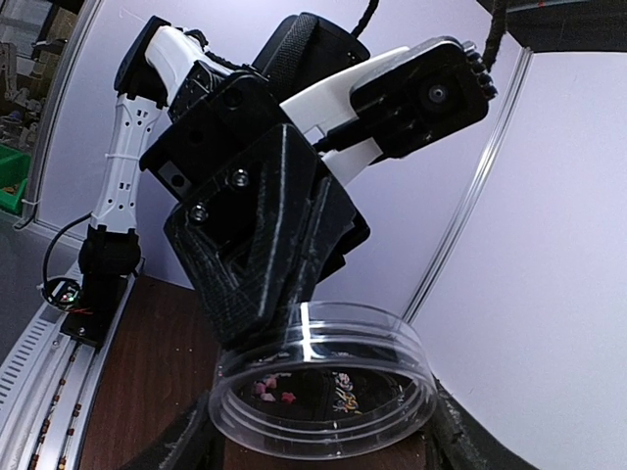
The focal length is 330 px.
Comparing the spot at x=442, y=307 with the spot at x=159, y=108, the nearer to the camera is the spot at x=159, y=108.
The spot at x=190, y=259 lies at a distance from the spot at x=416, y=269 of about 863mm.
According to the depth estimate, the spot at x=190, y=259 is 105mm from the camera.
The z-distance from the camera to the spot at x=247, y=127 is 119mm.
